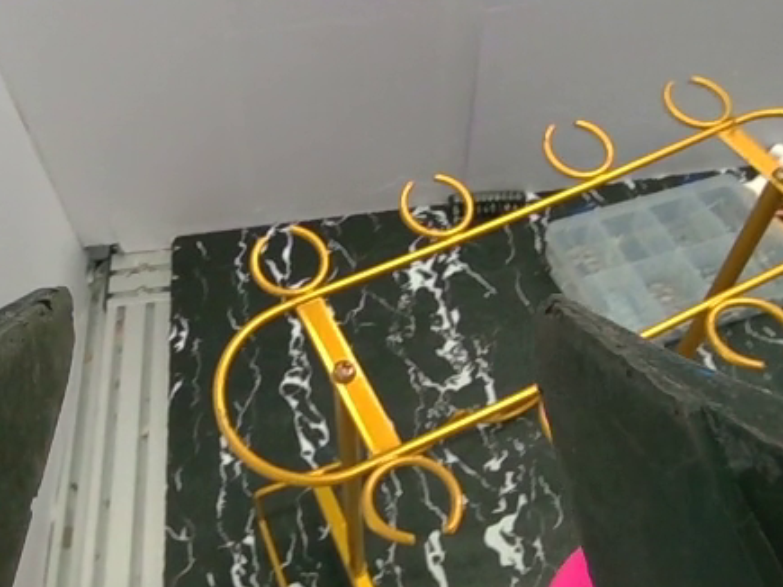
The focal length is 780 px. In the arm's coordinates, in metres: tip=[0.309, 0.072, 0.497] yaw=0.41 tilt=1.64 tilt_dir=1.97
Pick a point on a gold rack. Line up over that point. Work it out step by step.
Gold rack: pixel (350, 397)
Spot straight below the gripper: below the picture
Offset right in the picture: about 0.008 m
Offset up in the picture: about 0.069 m
Picture right, in the arm's axes = (cos(yaw), sin(yaw)) = (cos(0.41), sin(0.41)) = (0.917, 0.399)
Picture up, in the arm's axes = (-sin(yaw), cos(yaw)) = (-0.399, 0.917)
Move = offset right * picture right + offset up * picture up = 0.008 * (0.917, 0.399) + 0.069 * (-0.399, 0.917) = (-0.020, 0.066) m
Goal = tip + move = (0.309, 0.072) + (-0.020, 0.066) = (0.289, 0.138) m
Distance to move = sqrt((-0.020)^2 + 0.066^2) = 0.069 m
Already lined up (within 0.02 m)? 0.069 >= 0.02, so no
